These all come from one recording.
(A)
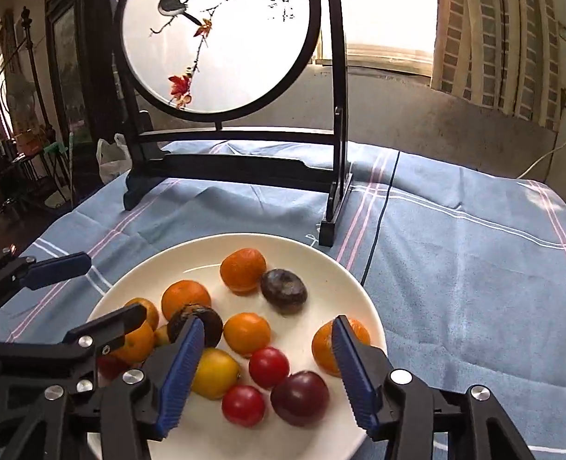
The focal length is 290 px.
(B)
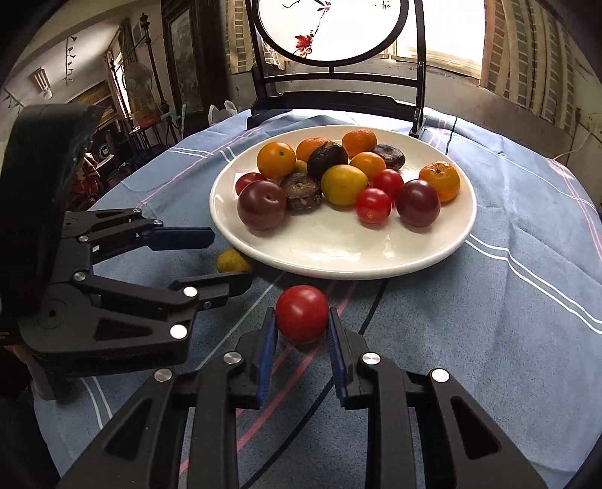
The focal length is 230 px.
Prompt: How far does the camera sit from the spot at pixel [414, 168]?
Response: 238 millimetres

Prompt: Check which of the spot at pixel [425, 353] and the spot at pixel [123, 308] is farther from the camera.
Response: the spot at pixel [425, 353]

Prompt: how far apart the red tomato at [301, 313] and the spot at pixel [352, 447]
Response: 80 millimetres

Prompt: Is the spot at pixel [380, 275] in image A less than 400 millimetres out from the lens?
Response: yes

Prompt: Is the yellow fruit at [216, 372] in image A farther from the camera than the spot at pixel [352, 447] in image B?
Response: yes

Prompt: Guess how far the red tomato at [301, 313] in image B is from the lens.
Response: 111 millimetres

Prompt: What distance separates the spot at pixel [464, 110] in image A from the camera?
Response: 753 millimetres

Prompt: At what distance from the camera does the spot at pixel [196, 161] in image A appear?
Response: 424 millimetres

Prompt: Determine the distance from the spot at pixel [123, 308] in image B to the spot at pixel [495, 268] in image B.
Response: 253 millimetres

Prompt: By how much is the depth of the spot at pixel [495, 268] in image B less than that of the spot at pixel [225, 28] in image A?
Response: 142 millimetres

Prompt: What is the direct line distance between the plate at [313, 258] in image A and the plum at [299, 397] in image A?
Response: 135 millimetres

